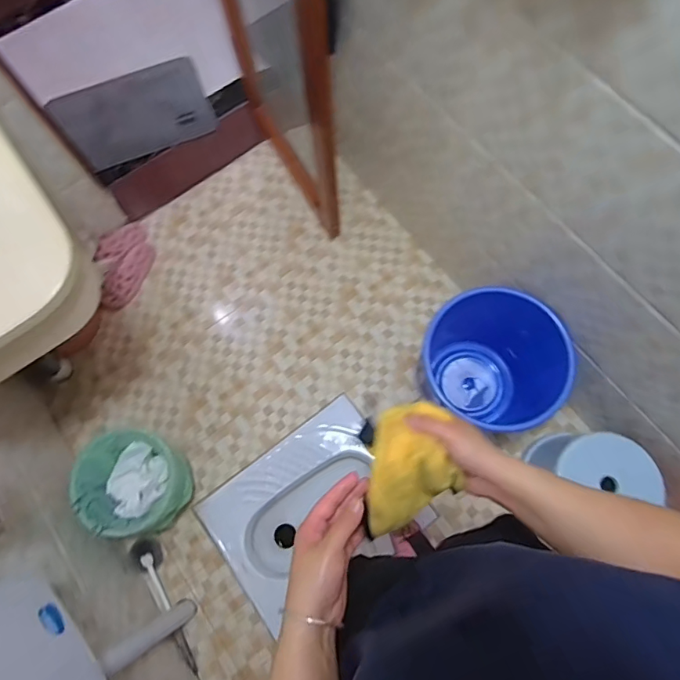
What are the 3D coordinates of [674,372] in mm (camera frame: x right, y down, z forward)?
(648, 63, 921)

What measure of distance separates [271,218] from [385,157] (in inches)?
18.39

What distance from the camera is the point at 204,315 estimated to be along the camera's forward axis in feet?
5.114

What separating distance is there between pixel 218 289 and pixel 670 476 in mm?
1350

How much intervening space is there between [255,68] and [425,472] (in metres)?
1.422

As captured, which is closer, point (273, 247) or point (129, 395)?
point (129, 395)

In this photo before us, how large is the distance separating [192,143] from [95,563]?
1.458 meters

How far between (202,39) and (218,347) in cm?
112.2

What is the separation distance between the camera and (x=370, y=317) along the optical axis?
150.8 cm

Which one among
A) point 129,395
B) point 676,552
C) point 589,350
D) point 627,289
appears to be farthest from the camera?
point 129,395

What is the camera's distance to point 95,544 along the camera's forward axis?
118.0 cm

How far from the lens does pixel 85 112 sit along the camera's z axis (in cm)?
173.7

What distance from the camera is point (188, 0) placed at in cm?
163.2

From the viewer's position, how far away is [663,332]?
0.895 m

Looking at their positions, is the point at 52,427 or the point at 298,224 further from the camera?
the point at 298,224

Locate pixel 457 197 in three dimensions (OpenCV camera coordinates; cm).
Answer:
(30.2, -36.6, 122.6)

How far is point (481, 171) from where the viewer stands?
1.083 meters

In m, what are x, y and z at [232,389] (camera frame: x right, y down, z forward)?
(-0.333, 0.154, 1.473)

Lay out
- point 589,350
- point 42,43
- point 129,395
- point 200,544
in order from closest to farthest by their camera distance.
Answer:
point 589,350 → point 200,544 → point 129,395 → point 42,43

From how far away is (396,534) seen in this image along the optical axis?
1.272 metres

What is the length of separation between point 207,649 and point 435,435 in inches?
41.74

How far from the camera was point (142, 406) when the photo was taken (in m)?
1.431

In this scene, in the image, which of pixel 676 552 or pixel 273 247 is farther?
pixel 273 247
